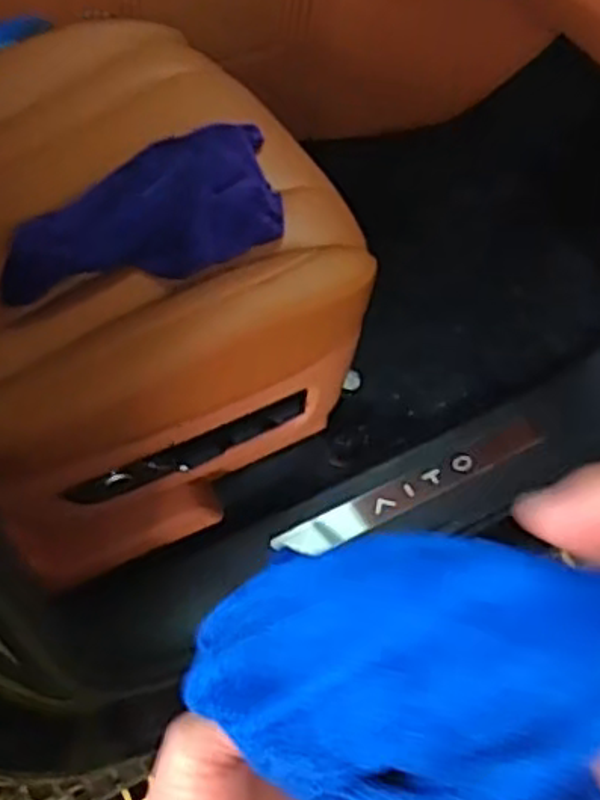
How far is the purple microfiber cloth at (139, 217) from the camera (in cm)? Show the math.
Endpoints: (0, 289), (280, 195)
True size: about 32.0 cm
Size in pixels = sqrt((280 - 0)^2 + (289 - 195)^2) = 295 px
Focal length: about 900 px
Depth = focal length * true size / size in pixels = 900 * 32.0 / 295 = 97.6 cm
